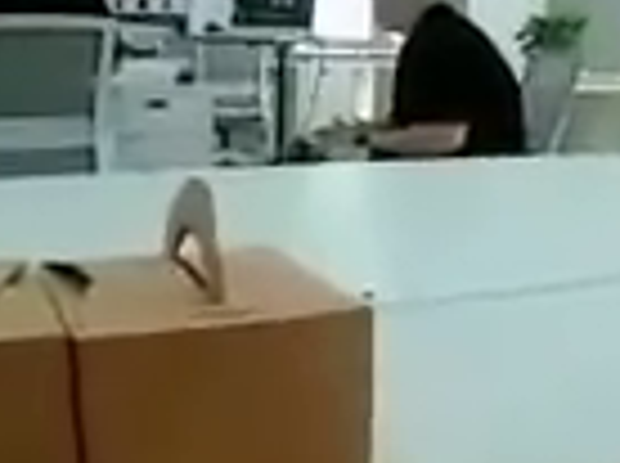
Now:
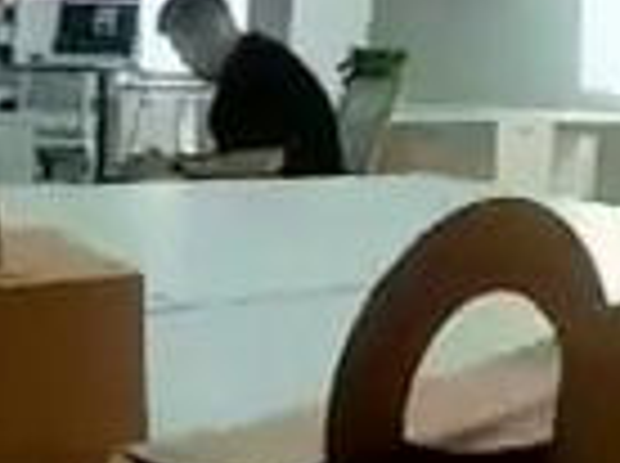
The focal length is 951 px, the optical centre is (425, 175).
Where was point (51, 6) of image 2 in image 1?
out of view
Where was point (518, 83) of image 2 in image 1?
out of view
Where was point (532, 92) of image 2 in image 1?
out of view
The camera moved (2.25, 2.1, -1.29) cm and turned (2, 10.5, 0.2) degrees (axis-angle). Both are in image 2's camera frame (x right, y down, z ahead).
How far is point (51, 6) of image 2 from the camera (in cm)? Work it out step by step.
Match in image 1: out of view, so can't triangulate
Depth by eye ≈ 329.4 cm
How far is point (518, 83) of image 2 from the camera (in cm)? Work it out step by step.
Match in image 1: out of view, so can't triangulate
Depth by eye ≈ 545.3 cm
